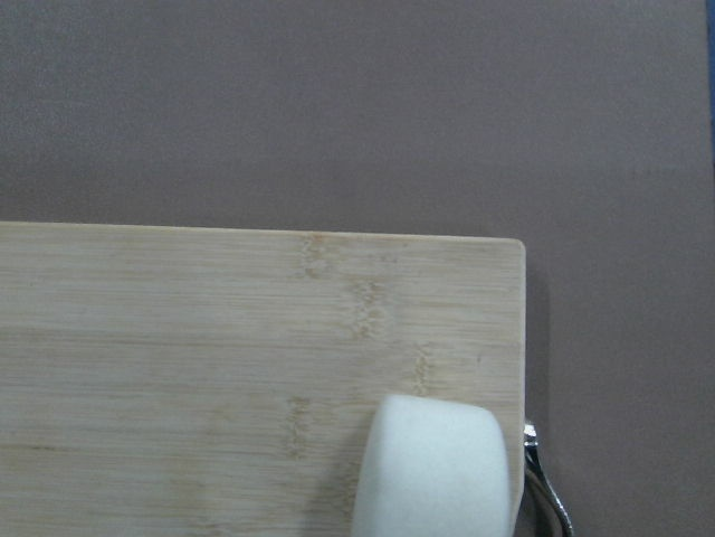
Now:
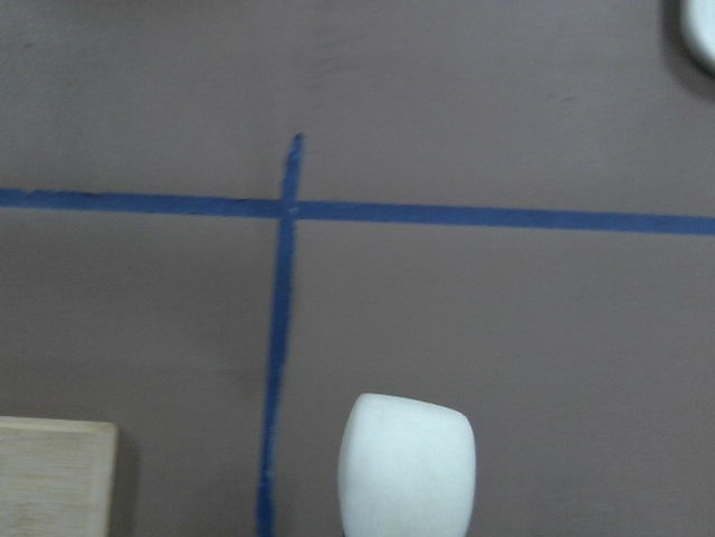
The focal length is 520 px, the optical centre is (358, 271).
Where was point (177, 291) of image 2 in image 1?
[570, 72]
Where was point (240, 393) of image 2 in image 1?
[670, 206]
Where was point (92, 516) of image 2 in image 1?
[512, 362]
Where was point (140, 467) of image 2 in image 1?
[541, 307]
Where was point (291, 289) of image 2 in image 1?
out of view
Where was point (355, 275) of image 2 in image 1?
out of view
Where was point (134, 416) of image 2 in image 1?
[526, 239]
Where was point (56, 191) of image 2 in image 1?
out of view
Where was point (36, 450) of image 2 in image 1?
[425, 271]
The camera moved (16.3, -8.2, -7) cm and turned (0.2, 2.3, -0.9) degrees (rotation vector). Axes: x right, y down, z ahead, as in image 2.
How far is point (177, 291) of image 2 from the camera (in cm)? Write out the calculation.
Match in image 1: (570, 72)
Lens distortion: small
Without the rotation = (570, 72) rotated by (-0.2, -2.3, 0.9) degrees = (549, 80)
Parallax in x = 549 - 177 = 372 px
Pixels from centre = 549 - 358 = 191 px
Depth = (focal length * move right - pixels from centre * move ahead) / parallax = (520 * 16.3 - 191 * (-7)) / 372 = (8476 - (-1337)) / 372 = 9813 / 372 = 26.4 cm
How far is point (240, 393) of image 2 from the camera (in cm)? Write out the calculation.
Match in image 1: (670, 206)
Lens distortion: small
Without the rotation = (670, 206) rotated by (-0.2, -2.3, 0.9) degrees = (643, 214)
Parallax in x = 643 - 240 = 403 px
Pixels from centre = 643 - 358 = 285 px
Depth = (focal length * move right - pixels from centre * move ahead) / parallax = (520 * 16.3 - 285 * (-7)) / 403 = (8476 - (-1995)) / 403 = 10471 / 403 = 26.0 cm
